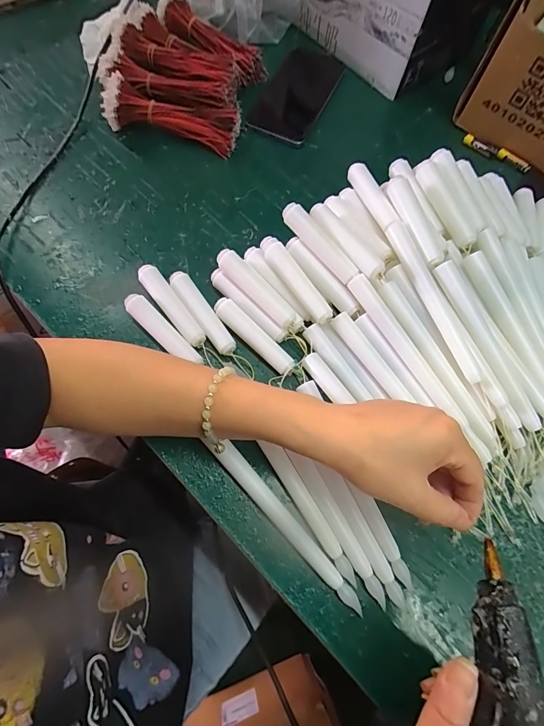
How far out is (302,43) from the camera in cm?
49.0

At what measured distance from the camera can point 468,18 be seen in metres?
0.432

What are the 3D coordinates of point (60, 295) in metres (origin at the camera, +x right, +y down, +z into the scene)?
(-0.200, -0.063, 0.343)

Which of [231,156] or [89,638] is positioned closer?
[89,638]

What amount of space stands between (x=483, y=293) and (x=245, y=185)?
0.262m

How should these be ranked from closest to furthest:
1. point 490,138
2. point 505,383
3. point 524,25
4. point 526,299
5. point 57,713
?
point 57,713
point 505,383
point 526,299
point 524,25
point 490,138

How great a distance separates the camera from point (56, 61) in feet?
1.538

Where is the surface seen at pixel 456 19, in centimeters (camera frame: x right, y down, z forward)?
(20.3, -37.7, 42.0)

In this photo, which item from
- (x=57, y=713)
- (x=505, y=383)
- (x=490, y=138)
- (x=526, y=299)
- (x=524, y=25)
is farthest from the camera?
(x=490, y=138)

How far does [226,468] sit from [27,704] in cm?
17.9

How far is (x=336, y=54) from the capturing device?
475 millimetres

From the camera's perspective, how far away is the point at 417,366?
0.303 m

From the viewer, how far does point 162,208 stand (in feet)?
1.285

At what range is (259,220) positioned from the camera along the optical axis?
38.9cm

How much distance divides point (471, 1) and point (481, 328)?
37.8 centimetres

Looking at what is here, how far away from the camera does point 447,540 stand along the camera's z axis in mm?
283

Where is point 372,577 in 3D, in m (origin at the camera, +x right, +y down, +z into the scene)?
(0.074, 0.159, 0.262)

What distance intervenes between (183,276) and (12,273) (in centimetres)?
16.9

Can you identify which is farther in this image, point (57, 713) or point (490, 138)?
point (490, 138)

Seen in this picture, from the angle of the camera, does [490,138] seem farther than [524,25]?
Yes

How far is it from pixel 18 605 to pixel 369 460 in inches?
9.11

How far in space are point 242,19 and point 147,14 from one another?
109 millimetres

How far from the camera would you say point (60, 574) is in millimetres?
270
